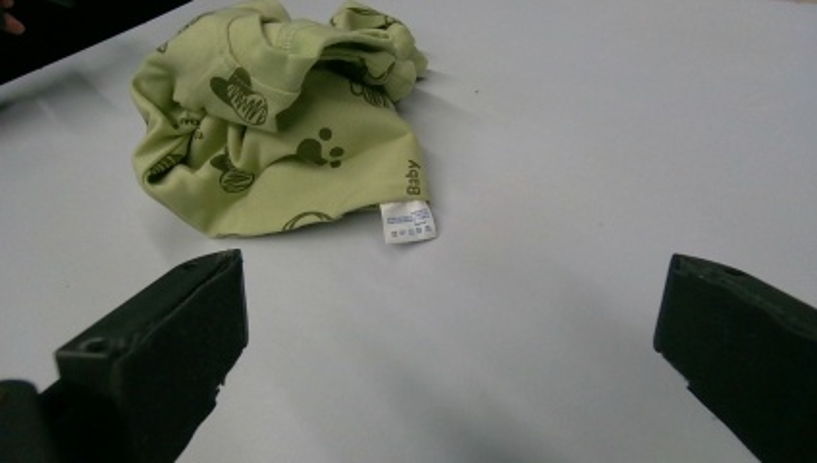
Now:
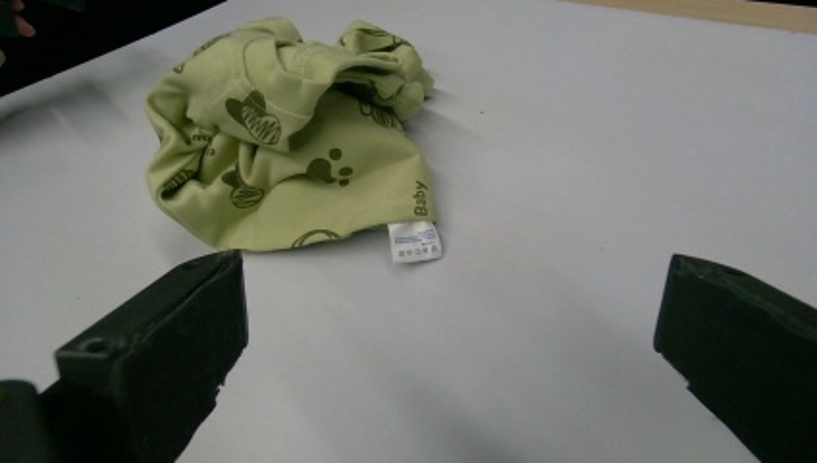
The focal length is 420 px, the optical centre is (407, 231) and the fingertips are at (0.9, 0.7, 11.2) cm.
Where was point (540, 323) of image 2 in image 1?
[537, 306]
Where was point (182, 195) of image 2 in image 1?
[169, 180]
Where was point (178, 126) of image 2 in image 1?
[165, 110]
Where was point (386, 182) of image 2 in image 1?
[377, 161]
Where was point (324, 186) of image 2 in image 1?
[315, 168]
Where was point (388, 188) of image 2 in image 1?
[380, 167]
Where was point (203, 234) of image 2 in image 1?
[192, 219]
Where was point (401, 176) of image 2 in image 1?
[393, 155]
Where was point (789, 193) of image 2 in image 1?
[790, 180]
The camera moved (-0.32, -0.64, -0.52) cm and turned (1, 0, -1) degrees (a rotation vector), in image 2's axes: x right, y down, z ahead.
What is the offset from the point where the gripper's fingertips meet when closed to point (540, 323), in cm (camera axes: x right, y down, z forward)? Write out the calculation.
Match in image 1: (537, 306)
Lens distortion: small
Without the rotation = (537, 306) rotated by (-1, 0, 1) degrees = (536, 316)
Disparity in y = 316 − 323 = -7 px, too small to triangulate
Depth by eye ≈ 17.6 cm
Right of the camera = (x − centre x) × depth / focal length = (540 − 407) × 17.6 / 420 = 5.6 cm
Down from the camera = (y − centre y) × depth / focal length = (323 − 231) × 17.6 / 420 = 3.9 cm
From the fingertips = (right, down, depth) − fingertips = (5.6, 3.9, 17.6) − (0.9, 0.7, 11.2) = (4.7, 3.2, 6.4) cm
Would closing now pinch that exact spot? no
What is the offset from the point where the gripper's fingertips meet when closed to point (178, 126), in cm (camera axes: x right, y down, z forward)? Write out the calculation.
Match in image 1: (165, 110)
Lens distortion: small, but the shift is too small to rely on once the turn is undone
Depth by eye ≈ 25.1 cm
Right of the camera = (x − centre x) × depth / focal length = (178 − 407) × 25.1 / 420 = -13.7 cm
Down from the camera = (y − centre y) × depth / focal length = (126 − 231) × 25.1 / 420 = -6.3 cm
From the fingertips = (right, down, depth) − fingertips = (-13.7, -6.3, 25.1) − (0.9, 0.7, 11.2) = (-14.6, -7.0, 13.9) cm
Would closing now pinch that exact spot? no
